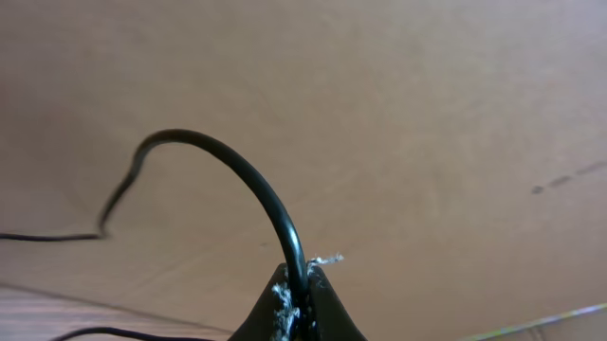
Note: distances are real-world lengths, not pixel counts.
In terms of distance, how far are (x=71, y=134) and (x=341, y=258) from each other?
31.8 centimetres

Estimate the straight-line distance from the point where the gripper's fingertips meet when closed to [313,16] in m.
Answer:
0.158

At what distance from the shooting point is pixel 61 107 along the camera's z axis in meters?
0.197

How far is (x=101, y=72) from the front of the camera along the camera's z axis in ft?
0.612

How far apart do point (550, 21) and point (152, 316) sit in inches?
21.70

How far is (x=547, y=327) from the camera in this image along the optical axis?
79.6 centimetres

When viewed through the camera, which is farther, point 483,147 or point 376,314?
point 376,314

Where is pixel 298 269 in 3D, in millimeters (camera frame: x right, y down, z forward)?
(-2, 26, 82)

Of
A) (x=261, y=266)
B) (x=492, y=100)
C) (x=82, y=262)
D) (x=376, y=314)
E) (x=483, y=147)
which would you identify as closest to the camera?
(x=492, y=100)

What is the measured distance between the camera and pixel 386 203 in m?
0.332

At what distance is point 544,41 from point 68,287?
0.520 meters

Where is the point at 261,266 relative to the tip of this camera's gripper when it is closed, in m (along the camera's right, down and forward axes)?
(-0.054, 0.087, 0.294)

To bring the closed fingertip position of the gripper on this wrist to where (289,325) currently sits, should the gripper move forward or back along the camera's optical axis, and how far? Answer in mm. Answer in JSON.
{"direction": "back", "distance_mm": 24}

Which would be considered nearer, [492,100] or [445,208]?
[492,100]

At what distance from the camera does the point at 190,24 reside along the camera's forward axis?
0.177 m

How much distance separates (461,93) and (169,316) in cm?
47.5

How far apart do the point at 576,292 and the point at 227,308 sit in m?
0.779

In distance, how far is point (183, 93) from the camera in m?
0.205

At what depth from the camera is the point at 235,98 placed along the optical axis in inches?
8.46

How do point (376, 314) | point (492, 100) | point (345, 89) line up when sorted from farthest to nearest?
point (376, 314), point (492, 100), point (345, 89)

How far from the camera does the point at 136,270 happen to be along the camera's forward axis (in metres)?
0.349

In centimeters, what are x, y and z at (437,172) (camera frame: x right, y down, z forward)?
(13.4, 0.2, 30.8)

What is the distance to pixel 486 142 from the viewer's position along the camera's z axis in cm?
28.8

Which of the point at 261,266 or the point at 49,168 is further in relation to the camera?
the point at 261,266

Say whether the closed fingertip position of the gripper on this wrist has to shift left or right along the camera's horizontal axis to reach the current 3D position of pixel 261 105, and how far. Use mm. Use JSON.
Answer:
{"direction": "left", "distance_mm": 30}

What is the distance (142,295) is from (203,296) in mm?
76

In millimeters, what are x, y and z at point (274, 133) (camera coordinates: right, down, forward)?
(-23, -30, 241)
